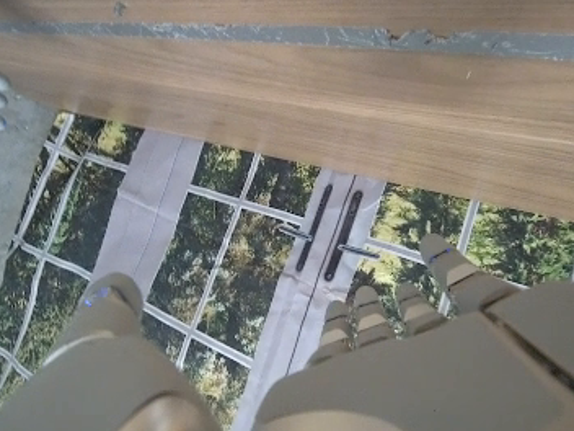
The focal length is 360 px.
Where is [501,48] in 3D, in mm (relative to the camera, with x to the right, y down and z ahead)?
(124, -88, 210)

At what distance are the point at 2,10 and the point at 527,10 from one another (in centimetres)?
53.0

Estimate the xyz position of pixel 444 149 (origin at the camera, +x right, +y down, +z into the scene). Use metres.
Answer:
(0.152, -0.058, 0.347)

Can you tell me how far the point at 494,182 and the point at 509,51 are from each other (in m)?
0.193

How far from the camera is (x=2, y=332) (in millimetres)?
755

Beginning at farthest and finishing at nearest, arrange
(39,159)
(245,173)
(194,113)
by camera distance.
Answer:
(39,159), (245,173), (194,113)

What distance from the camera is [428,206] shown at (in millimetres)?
454

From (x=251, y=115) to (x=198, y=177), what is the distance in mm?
217

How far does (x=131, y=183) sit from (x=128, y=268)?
150 mm

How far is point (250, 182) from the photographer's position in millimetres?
584

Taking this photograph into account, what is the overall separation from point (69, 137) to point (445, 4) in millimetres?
826

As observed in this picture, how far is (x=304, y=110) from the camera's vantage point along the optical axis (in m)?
0.386

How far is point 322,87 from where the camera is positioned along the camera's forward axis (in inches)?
12.95

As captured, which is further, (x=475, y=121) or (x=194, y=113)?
(x=194, y=113)

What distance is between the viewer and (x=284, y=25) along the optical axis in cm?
27.0

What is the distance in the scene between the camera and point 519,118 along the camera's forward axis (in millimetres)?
262

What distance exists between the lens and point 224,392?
49.5 centimetres

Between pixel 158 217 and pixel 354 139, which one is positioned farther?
pixel 158 217

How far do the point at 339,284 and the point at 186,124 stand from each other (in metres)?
0.340

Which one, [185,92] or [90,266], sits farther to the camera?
[90,266]

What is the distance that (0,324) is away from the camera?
2.503 ft

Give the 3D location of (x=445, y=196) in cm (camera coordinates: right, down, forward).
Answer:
(20.2, -2.1, 45.0)

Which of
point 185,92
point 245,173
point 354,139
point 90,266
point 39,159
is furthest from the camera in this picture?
point 39,159
